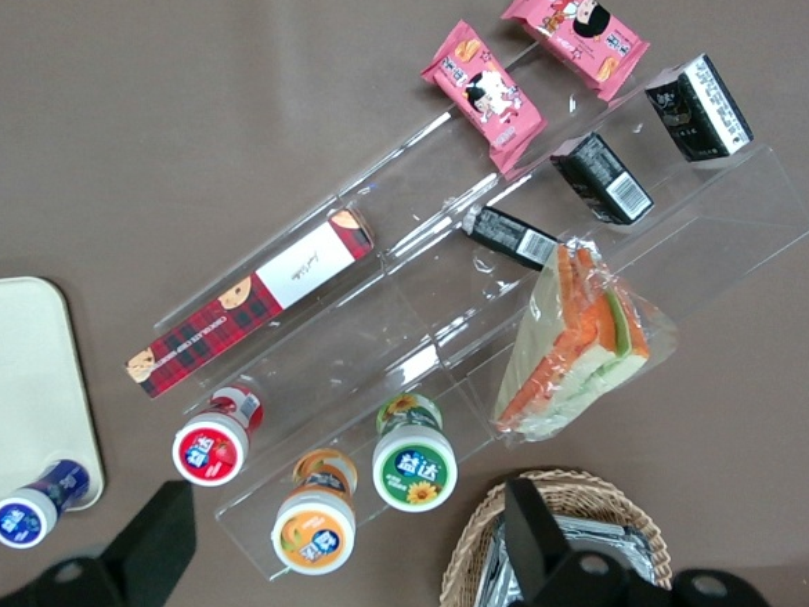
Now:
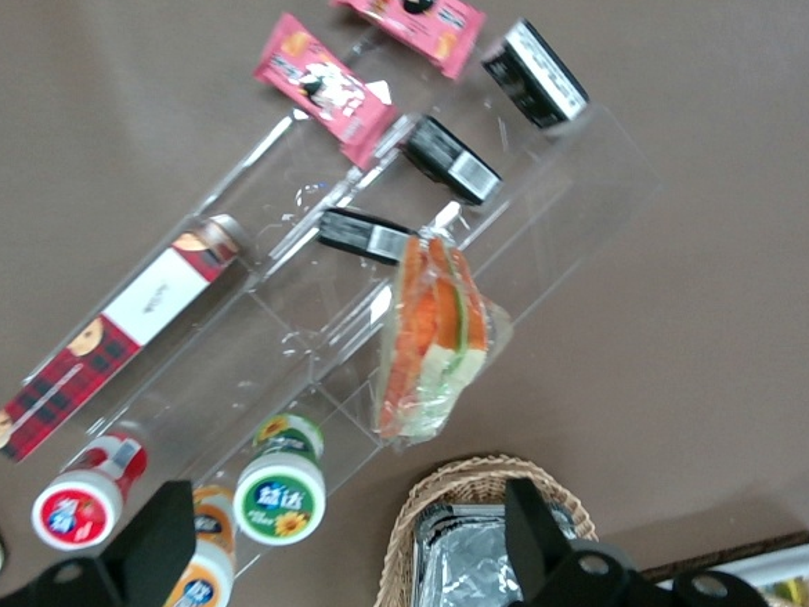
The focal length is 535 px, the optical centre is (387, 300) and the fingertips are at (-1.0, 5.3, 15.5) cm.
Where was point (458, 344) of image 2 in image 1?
[620, 349]
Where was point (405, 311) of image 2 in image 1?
[569, 311]
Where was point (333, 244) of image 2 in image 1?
[484, 240]
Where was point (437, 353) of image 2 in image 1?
[596, 354]
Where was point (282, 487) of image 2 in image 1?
[421, 457]
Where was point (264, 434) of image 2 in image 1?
[393, 408]
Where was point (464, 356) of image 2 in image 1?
[622, 361]
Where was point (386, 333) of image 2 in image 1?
[528, 331]
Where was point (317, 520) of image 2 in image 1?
[446, 494]
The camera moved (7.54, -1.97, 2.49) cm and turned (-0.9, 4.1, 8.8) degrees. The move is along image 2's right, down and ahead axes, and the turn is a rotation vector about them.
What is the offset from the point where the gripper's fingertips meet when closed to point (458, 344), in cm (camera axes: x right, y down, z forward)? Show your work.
In image 1: (620, 349)
Lens distortion: small
With the camera's turn undone = (620, 349) rotated by (0.9, -4.1, -8.8) degrees = (580, 307)
Parallax in x = 580 − 458 = 122 px
Pixels from centre = 580 − 387 = 193 px
Depth = (focal length × move right − pixels from centre × move ahead) ÷ parallax = (535 × 7.54 − 193 × 2.49) ÷ 122 = (4033.9 − 480.57) ÷ 122 = 3553.33 ÷ 122 = 29.1 cm
Right of the camera = (x − centre x) × depth ÷ focal length = (458 − 387) × 29.1 ÷ 535 = 3.9 cm
Down from the camera = (y − centre y) × depth ÷ focal length = (344 − 300) × 29.1 ÷ 535 = 2.4 cm
Offset = (right, down, depth) − fingertips = (3.9, 2.4, 29.1) − (-1.0, 5.3, 15.5) = (4.9, -2.9, 13.6) cm
Would the fingertips close on that exact spot? no
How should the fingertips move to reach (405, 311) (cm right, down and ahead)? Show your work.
In image 1: (569, 311)
Lens distortion: small
With the camera's turn undone = (569, 311) rotated by (0.9, -4.1, -8.8) degrees = (526, 278)
Parallax in x = 526 − 405 = 121 px
Pixels from centre = 526 − 387 = 139 px
Depth = (focal length × move right − pixels from centre × move ahead) ÷ parallax = (535 × 7.54 − 139 × 2.49) ÷ 121 = (4033.9 − 346.11) ÷ 121 = 3687.79 ÷ 121 = 30.5 cm
Right of the camera = (x − centre x) × depth ÷ focal length = (405 − 387) × 30.5 ÷ 535 = 1.0 cm
Down from the camera = (y − centre y) × depth ÷ focal length = (311 − 300) × 30.5 ÷ 535 = 0.6 cm
Offset = (right, down, depth) − fingertips = (1.0, 0.6, 30.5) − (-1.0, 5.3, 15.5) = (2.0, -4.7, 15.0) cm
Would the fingertips close on that exact spot? no
